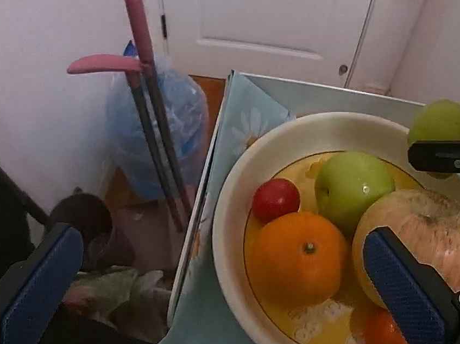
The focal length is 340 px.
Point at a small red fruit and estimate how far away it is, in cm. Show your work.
Position in the image: (276, 198)
Opposite edges: (251, 208), (297, 190)
Apparent size = √((297 − 251)² + (208 − 190)²) = 49 px
Real size ≈ 3.1 cm
Distance from the camera = focal length × real size / apparent size = 340 × 3.1 / 49 = 21.5 cm
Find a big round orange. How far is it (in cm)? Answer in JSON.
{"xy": [301, 256], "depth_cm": 16.3}
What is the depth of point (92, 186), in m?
0.989
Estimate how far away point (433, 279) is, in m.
0.072
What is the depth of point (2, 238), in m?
0.327
